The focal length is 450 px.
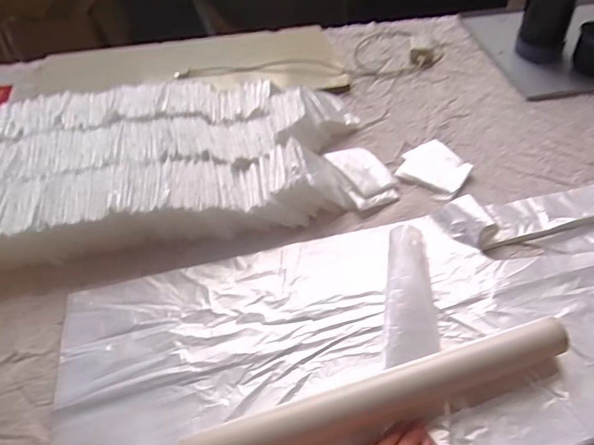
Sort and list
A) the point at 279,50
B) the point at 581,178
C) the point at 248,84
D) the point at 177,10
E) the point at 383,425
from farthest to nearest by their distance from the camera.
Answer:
the point at 177,10
the point at 279,50
the point at 248,84
the point at 581,178
the point at 383,425

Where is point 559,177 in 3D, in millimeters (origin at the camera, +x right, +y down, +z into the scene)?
(372, -66, 591)

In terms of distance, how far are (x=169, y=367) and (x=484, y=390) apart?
30.7cm

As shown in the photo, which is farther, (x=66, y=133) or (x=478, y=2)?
(x=478, y=2)

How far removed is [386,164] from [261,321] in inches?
11.71

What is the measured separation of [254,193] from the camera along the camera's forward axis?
57.1cm

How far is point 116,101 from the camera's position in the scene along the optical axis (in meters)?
0.696

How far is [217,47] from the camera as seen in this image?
0.906 metres

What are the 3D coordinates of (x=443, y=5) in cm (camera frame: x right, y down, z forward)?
(62.9, -91.5, 189.0)

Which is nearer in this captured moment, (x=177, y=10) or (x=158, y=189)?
(x=158, y=189)

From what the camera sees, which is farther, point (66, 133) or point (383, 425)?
point (66, 133)

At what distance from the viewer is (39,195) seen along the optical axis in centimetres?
58.2

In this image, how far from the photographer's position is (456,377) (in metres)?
0.407

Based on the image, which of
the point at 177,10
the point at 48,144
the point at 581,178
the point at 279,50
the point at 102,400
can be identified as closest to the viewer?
the point at 102,400

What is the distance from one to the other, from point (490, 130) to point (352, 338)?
425 mm

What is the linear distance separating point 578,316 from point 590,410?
0.103 meters

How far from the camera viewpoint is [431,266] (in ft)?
1.643

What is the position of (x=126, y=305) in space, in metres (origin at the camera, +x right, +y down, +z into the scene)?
(-0.177, 0.091, 0.521)

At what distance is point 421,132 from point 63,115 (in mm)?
500

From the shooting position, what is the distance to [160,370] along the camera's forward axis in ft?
1.510

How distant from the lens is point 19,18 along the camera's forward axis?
150.3cm

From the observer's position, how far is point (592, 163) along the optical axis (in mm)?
601

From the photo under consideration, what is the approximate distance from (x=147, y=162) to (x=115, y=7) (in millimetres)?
1352
